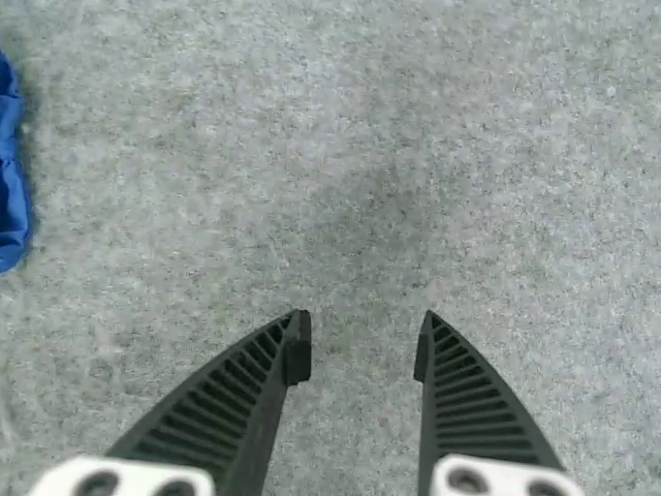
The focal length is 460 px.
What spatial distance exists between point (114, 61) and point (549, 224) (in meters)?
0.25

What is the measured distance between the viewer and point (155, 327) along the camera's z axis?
22.3 cm

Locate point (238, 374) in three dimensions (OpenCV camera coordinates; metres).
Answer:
(-0.023, 0.028, 0.105)

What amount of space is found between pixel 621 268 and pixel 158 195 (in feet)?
0.87

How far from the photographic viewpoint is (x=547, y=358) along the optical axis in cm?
26.1

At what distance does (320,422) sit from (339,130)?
153 millimetres

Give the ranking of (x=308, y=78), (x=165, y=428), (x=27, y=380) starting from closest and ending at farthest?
1. (x=165, y=428)
2. (x=27, y=380)
3. (x=308, y=78)

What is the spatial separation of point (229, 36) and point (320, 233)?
116mm

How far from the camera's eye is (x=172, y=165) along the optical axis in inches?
9.26

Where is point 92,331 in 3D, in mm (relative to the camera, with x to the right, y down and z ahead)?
(-116, 39, 218)

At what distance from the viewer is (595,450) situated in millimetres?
259

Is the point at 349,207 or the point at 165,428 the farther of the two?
the point at 349,207

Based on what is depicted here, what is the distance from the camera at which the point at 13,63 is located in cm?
22.7

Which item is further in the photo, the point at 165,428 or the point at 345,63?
the point at 345,63

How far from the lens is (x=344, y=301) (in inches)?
9.55

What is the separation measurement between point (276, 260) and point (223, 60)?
11.0 centimetres

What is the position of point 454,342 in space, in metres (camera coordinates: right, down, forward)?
(0.029, 0.024, 0.119)

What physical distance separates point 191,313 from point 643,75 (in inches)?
12.37

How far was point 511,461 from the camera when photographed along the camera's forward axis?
0.08m

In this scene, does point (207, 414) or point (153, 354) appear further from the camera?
point (153, 354)

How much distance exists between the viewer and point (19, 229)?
211 millimetres

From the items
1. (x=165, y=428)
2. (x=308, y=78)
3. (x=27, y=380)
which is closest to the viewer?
(x=165, y=428)

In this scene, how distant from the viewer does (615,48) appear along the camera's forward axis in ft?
0.99
